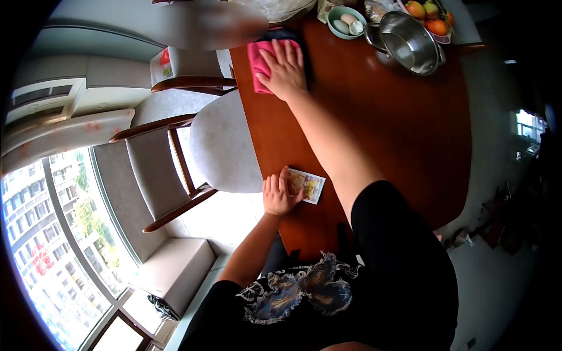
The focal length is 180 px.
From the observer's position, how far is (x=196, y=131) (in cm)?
80.9

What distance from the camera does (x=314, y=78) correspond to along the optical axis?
42.1 cm

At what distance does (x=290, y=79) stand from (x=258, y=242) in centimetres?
40.7

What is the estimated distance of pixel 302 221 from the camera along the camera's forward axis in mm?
552

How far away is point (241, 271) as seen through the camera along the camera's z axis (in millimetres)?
360

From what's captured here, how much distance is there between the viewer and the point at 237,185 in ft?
2.798

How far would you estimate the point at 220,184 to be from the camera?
88.1cm

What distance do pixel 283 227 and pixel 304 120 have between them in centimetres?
35.3

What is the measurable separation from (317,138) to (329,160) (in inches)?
2.03

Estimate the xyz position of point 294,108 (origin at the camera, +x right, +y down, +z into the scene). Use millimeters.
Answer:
(38, -153, 397)

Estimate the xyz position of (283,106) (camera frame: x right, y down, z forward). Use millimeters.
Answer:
(15, -182, 458)

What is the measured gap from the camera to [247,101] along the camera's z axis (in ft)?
1.566

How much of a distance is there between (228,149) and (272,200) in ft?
1.337

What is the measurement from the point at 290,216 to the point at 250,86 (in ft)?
1.339

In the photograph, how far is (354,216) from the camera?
256 millimetres

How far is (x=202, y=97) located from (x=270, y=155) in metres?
1.032

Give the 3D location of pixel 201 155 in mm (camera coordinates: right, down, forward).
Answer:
(-387, -93, 850)

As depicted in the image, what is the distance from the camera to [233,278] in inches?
13.73
